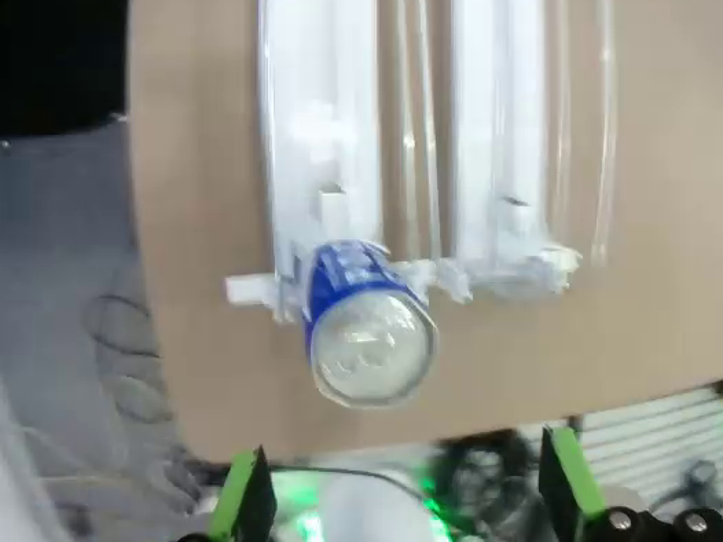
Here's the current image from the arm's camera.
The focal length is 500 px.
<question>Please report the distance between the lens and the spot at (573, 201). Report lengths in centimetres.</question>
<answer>34.8 centimetres</answer>
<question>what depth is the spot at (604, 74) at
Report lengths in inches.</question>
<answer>12.7 inches</answer>
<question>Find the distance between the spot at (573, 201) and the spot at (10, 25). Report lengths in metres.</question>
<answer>0.883 metres</answer>
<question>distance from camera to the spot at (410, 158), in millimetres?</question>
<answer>311 millimetres</answer>
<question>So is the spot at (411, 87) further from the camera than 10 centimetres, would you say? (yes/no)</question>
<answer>Yes</answer>
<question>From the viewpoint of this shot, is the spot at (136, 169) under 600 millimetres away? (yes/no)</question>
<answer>Yes</answer>
